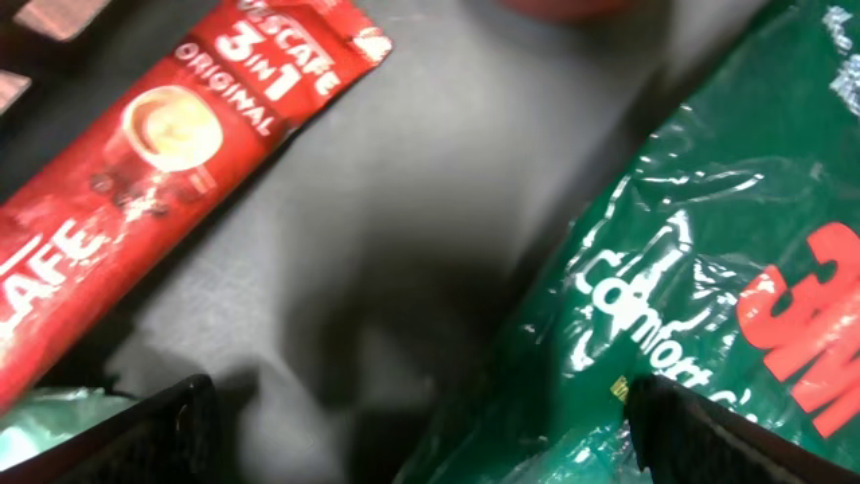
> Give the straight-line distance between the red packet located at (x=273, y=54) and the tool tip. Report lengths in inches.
3.3 in
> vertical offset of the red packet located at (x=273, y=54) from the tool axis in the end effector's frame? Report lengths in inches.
up by 2.6 in
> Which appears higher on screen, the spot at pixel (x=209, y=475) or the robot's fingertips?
the robot's fingertips
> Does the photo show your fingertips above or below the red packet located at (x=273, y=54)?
below
